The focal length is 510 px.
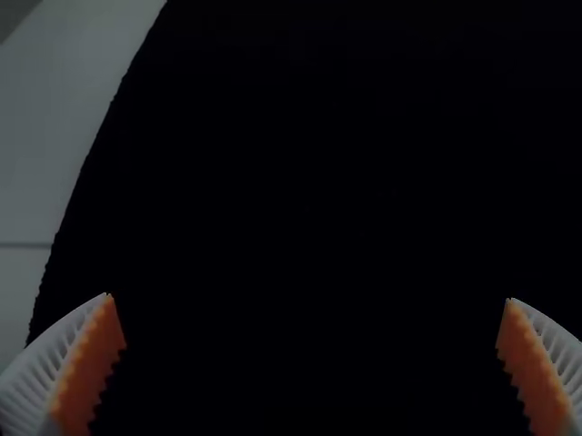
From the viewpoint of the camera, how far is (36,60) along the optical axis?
44.1 cm

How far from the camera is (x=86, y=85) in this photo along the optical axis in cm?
39.7

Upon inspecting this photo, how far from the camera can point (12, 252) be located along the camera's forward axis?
0.283m

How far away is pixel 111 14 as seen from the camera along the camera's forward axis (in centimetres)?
49.9

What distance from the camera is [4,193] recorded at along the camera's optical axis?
1.023ft

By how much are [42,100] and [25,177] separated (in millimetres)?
107

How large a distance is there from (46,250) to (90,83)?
18.8 cm

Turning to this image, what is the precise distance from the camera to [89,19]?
498 mm

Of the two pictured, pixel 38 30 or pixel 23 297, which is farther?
pixel 38 30

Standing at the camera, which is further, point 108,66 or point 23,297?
point 108,66

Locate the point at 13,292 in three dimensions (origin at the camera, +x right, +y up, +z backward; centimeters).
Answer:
(-19.1, -4.2, -26.2)

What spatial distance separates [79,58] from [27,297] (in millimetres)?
283

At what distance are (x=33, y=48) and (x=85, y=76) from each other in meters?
0.146

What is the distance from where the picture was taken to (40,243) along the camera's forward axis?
286 mm

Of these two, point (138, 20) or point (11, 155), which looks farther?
point (138, 20)

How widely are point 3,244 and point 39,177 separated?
63 millimetres

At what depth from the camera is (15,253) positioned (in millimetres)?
282

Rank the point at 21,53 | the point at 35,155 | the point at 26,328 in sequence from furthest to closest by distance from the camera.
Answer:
the point at 21,53 → the point at 35,155 → the point at 26,328

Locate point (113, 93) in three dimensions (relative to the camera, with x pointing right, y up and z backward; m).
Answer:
(-0.172, 0.115, -0.386)

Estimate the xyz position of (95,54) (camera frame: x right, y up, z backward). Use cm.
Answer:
(-22.1, 17.4, -43.5)

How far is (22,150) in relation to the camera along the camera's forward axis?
343 millimetres

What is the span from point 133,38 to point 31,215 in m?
0.240

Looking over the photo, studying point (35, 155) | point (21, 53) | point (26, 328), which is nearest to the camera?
point (26, 328)
